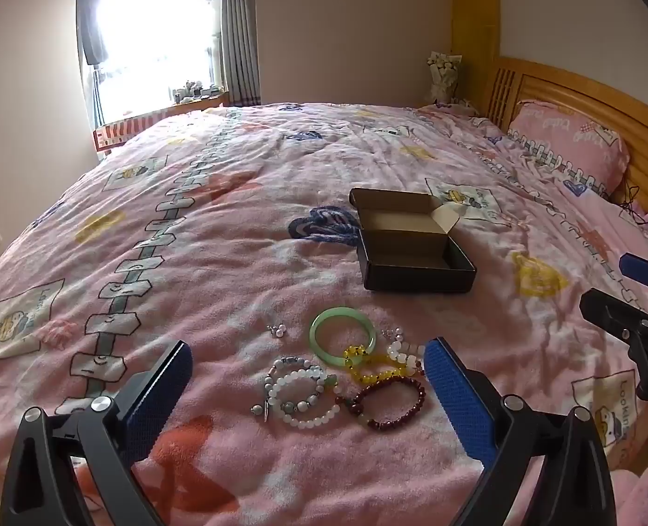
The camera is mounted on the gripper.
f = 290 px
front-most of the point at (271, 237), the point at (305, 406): point at (305, 406)
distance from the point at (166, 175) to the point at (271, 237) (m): 0.406
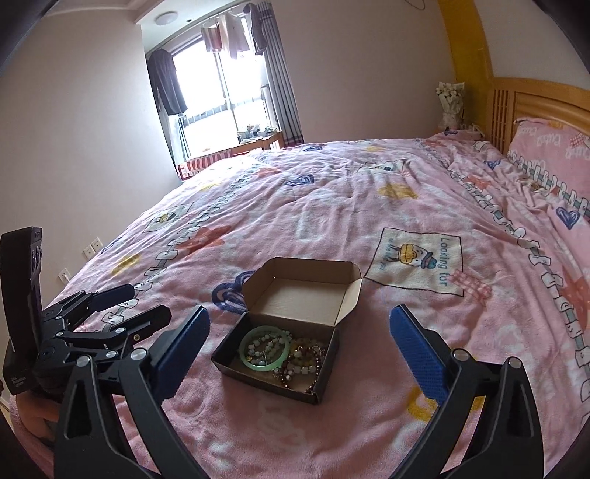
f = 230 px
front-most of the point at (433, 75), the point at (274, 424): point at (274, 424)
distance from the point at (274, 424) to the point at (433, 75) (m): 2.256
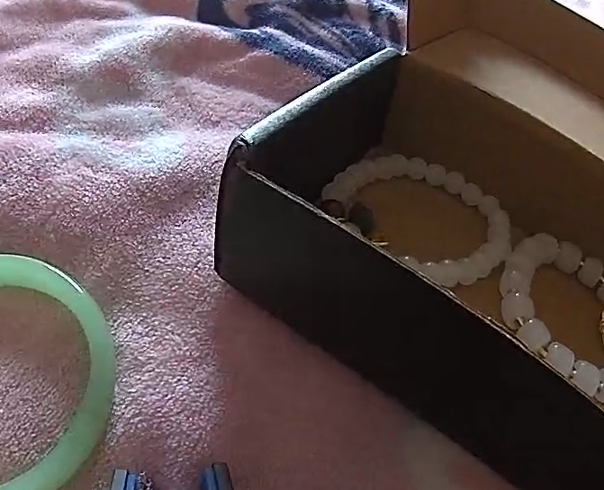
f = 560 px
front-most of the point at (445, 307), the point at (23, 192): point at (445, 307)
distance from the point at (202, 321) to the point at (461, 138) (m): 0.113
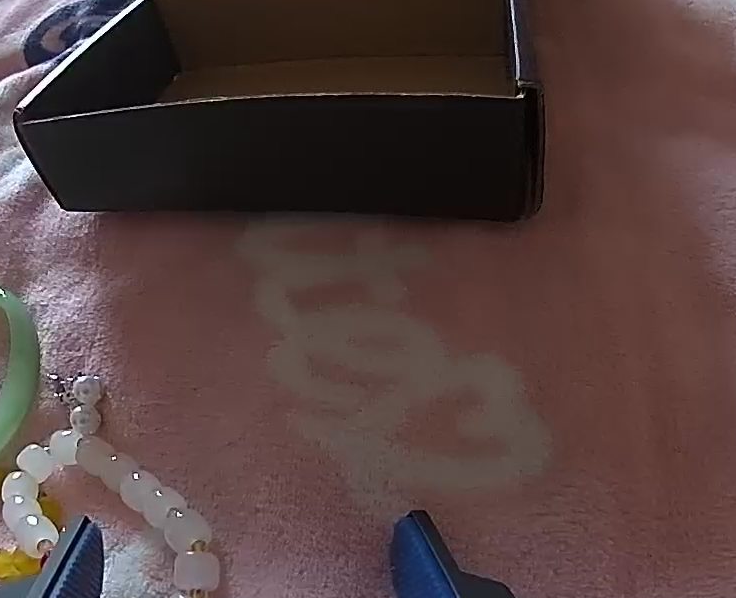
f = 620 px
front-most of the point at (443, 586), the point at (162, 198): point at (443, 586)
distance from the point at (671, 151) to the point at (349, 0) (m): 0.125
